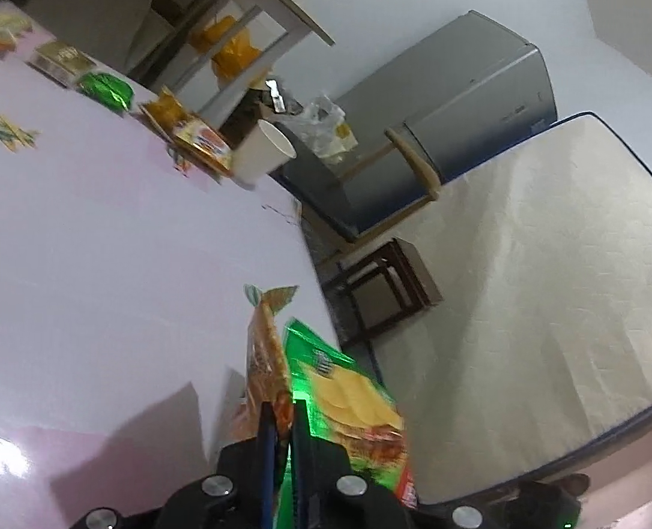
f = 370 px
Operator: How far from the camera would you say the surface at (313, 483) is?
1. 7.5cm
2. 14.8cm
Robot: 1
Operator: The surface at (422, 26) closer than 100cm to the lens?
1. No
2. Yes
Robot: 1
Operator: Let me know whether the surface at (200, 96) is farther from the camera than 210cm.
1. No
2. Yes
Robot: 1
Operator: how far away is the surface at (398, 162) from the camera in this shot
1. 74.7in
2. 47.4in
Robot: 1
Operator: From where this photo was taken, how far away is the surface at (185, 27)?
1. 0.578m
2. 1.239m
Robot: 2
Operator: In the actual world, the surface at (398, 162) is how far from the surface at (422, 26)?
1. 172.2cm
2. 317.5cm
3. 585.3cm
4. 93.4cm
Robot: 4
